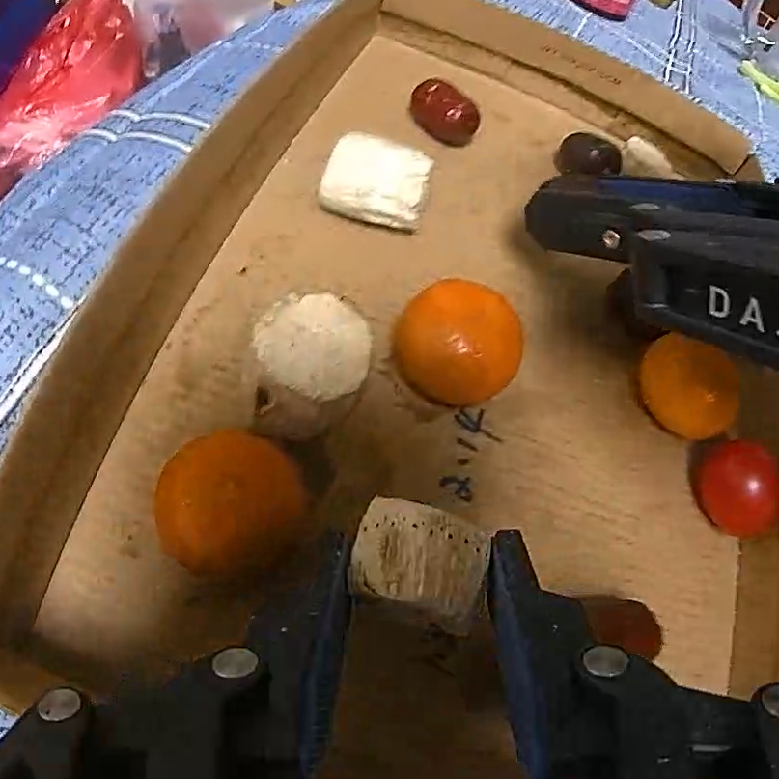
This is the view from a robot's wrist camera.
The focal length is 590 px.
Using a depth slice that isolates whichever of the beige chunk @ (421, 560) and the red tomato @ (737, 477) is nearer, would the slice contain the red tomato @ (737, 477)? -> no
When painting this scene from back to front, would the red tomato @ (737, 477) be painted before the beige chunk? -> yes
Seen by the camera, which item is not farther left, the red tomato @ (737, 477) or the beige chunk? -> the red tomato
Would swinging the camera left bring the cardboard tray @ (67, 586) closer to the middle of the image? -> yes
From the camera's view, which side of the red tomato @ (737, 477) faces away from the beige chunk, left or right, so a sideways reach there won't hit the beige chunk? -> right
